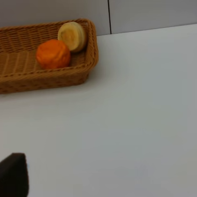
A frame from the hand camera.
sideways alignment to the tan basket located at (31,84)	6.4in to the left
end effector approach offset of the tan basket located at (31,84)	15.5in
